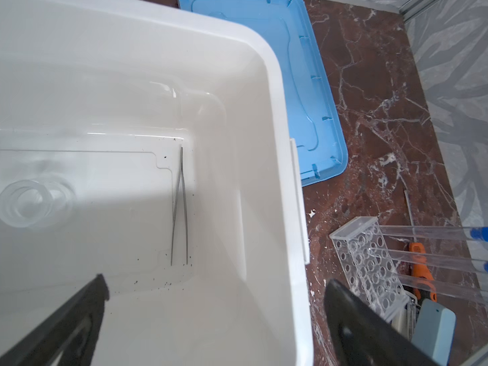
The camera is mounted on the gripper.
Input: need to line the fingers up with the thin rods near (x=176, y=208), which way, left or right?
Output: Looks like left.
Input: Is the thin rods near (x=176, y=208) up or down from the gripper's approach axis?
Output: It's down.
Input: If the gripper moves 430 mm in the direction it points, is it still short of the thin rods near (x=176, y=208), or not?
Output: No
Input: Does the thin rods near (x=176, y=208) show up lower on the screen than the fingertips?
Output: No.
